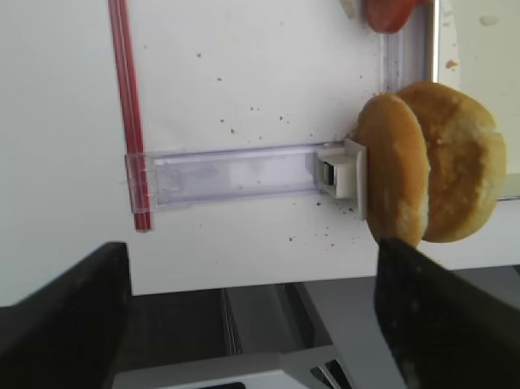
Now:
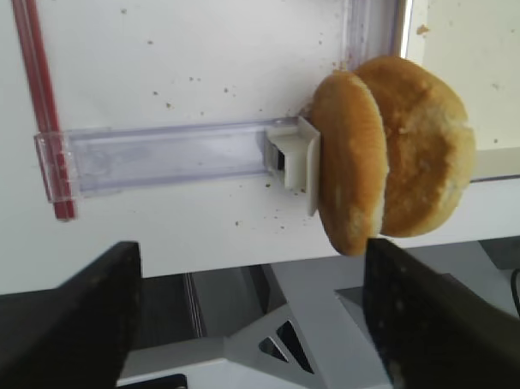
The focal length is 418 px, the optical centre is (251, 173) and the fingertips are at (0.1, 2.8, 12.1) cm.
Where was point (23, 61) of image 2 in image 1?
[119, 96]
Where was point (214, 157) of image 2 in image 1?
[271, 176]
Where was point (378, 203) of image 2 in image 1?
[423, 198]
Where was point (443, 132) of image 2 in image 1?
[475, 138]
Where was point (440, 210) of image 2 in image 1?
[480, 209]
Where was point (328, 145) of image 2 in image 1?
[374, 156]
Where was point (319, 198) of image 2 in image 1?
[367, 207]
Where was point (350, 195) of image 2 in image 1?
[398, 192]
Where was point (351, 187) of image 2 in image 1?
[398, 185]
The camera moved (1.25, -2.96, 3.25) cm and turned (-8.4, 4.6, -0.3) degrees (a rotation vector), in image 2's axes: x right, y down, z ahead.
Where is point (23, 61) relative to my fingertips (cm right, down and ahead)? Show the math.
Same point in image 1: (119, 96)
Lens distortion: small
Without the rotation = (119, 96) rotated by (8.4, -4.6, 0.3) degrees = (75, 26)
Shift in x = 75 − 23 = 52 px
Pixels from centre = 75 − 251 = -176 px
Depth = (focal length × move right − pixels from centre × move ahead) / shift = (418 × 1.25 − (-176) × 3.25) / 52 = (522.5 − (-572)) / 52 = 1094.5 / 52 = 21.0 cm
Right of the camera ≈ -11.3 cm
Down from the camera ≈ -5.5 cm
From the fingertips = (right, down, depth) − fingertips = (-11.3, -5.5, 21.0) − (0.1, 2.8, 12.1) = (-11.4, -8.3, 8.9) cm
Would closing now pinch that exact spot? no
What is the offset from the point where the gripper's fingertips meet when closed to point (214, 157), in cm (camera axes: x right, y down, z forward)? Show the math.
Same point in image 1: (271, 176)
Lens distortion: small
Without the rotation = (271, 176) rotated by (8.4, -4.6, 0.3) degrees = (238, 114)
Shift in y = 114 − 157 = -43 px
Pixels from centre = 114 − 173 = -59 px
Depth = (focal length × move down − pixels from centre × move ahead) / shift = (418 × (-2.96) − (-59) × 3.25) / (-43) = (-1237.28 − (-191.75)) / (-43) = -1045.53 / (-43) = 24.3 cm
Right of the camera = (x − centre x) × depth / focal length = (214 − 251) × 24.3 / 418 = -2.2 cm
Down from the camera = (y − centre y) × depth / focal length = (157 − 173) × 24.3 / 418 = -0.9 cm
From the fingertips = (right, down, depth) − fingertips = (-2.2, -0.9, 24.3) − (0.1, 2.8, 12.1) = (-2.3, -3.7, 12.2) cm
Would closing now pinch that exact spot? no
